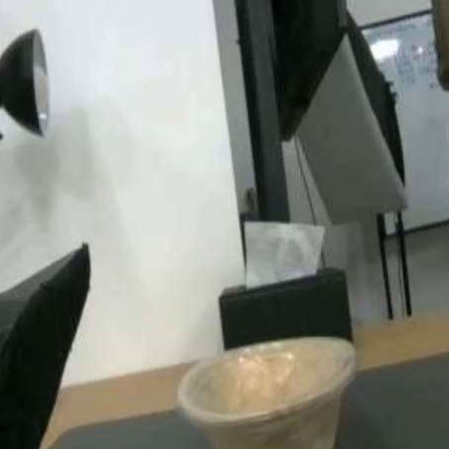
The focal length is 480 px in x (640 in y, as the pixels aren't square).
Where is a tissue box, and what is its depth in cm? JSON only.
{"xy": [305, 306], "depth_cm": 73.6}
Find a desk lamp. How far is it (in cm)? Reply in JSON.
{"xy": [10, 82], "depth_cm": 73.0}
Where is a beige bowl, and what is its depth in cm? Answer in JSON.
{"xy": [285, 405], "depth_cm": 31.8}
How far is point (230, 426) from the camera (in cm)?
32.4
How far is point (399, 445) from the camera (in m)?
0.430
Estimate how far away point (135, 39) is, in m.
0.901
